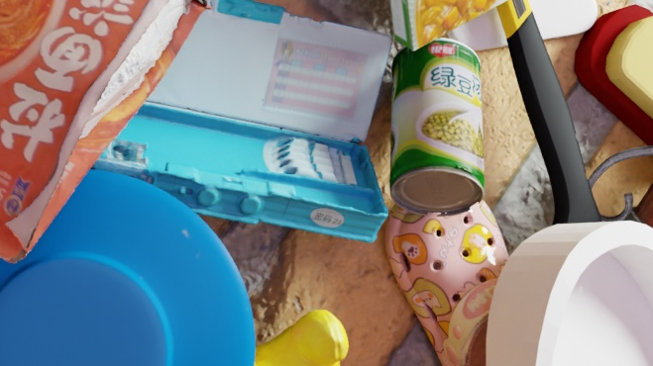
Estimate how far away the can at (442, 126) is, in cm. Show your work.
Edges: (441, 38), (441, 215)
Actual size ≈ 13.2 cm
Size in the image = 215 - 38 = 177 px
Focal length ≈ 910 px
Depth = focal length × actual size / size in the image = 910 × 13.2 / 177 = 67.9 cm
